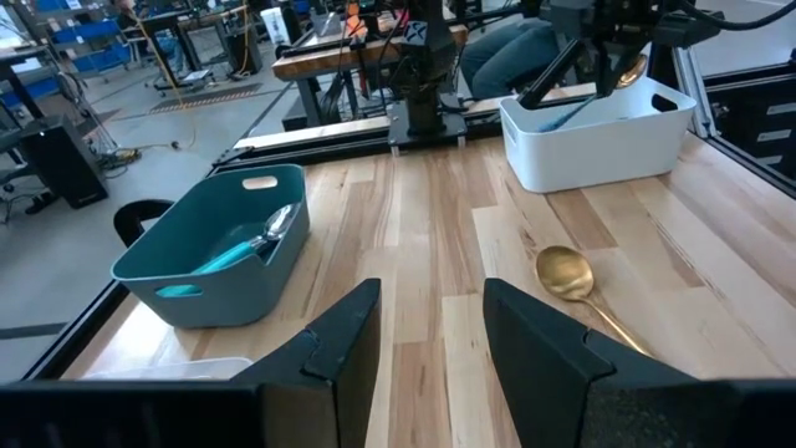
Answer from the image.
the gold spoon at (565, 274) left-right relation to gripper:
Right
forward TCP travel left to the gold spoon at (565, 274):
22.8 centimeters
